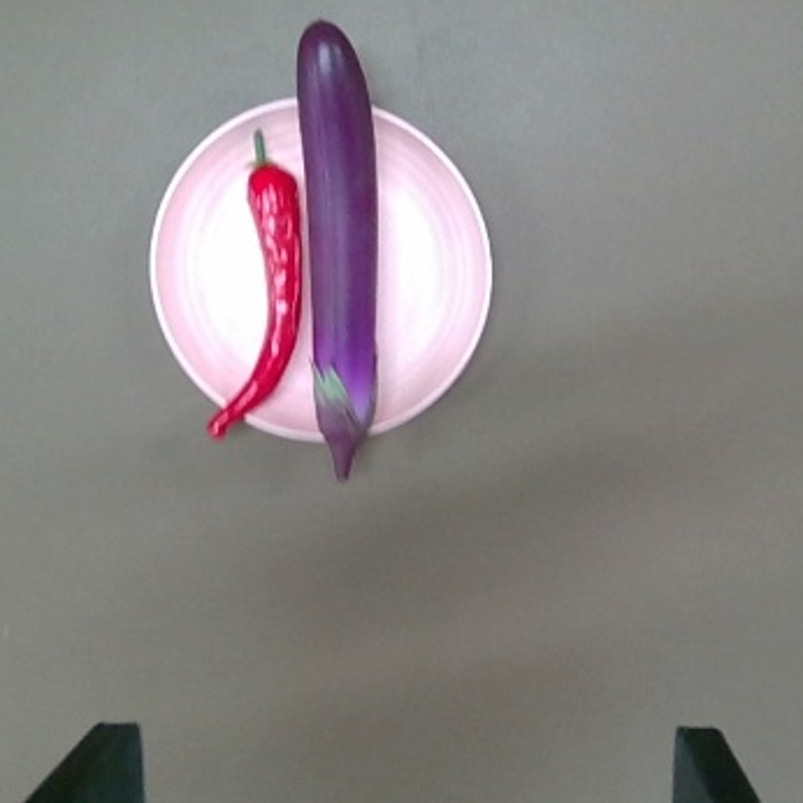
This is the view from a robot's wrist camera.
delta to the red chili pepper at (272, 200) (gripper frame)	10.1 centimetres to the left, then 14.8 centimetres up, then 35.8 centimetres forward
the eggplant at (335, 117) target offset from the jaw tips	6.1 centimetres to the left, then 18.8 centimetres up, then 32.9 centimetres forward
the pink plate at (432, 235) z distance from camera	53.7 centimetres
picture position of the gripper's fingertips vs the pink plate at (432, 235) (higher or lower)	lower
